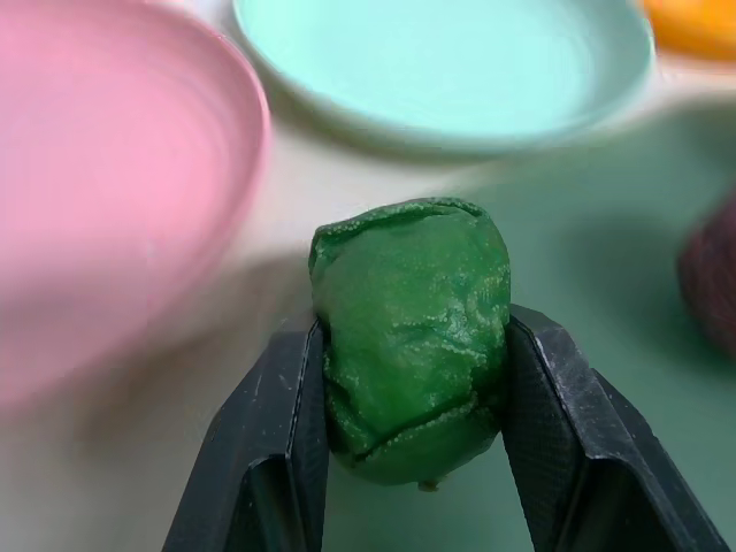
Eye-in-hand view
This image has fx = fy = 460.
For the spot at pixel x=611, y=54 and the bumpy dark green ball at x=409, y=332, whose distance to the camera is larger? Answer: The spot at pixel x=611, y=54
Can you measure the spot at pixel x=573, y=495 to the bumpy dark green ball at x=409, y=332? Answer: 3 centimetres
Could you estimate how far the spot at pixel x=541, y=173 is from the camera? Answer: 18 centimetres
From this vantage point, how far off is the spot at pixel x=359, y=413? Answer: 7 centimetres
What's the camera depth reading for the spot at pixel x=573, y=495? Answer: 6 centimetres
